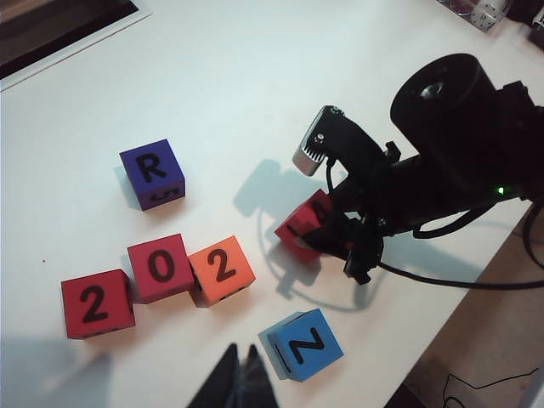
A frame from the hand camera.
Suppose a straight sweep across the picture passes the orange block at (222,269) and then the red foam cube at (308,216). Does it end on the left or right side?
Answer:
right
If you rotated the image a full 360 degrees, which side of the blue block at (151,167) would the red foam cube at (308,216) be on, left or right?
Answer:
right
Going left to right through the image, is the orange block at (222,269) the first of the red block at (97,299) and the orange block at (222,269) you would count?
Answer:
no
